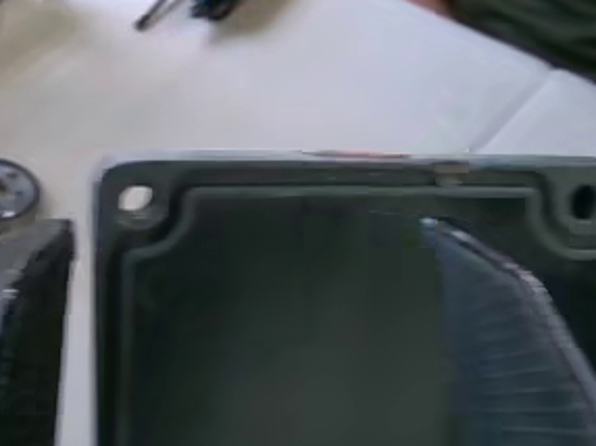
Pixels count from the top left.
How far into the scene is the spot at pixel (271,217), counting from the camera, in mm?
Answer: 104 mm from the camera.
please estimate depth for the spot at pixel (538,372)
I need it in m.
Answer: The spot at pixel (538,372) sits about 0.077 m away.
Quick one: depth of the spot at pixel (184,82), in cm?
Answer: Its depth is about 45.9 cm.
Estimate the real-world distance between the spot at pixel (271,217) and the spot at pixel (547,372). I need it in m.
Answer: About 0.040 m, straight-line.
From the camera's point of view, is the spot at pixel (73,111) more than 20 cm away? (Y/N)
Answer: Y
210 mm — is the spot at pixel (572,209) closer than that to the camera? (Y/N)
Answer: Y
